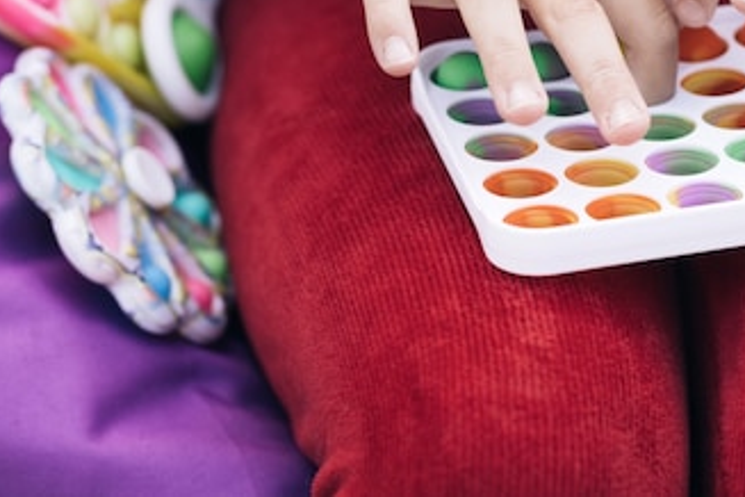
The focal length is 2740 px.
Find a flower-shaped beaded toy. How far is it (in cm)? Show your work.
Position in the image: (117, 194)
Edges: (19, 58), (217, 336)
Size in pixels = sqrt((217 - 19)**2 + (336 - 58)**2) = 341 px
Real size ~ 8.6 cm
Distance = focal length * real size / size in pixels = 2740 * 8.6 / 341 = 69.1 cm
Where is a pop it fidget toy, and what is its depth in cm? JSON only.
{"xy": [691, 158], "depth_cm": 63.4}
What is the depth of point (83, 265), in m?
0.663
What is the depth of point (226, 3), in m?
0.771
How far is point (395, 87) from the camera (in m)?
0.678
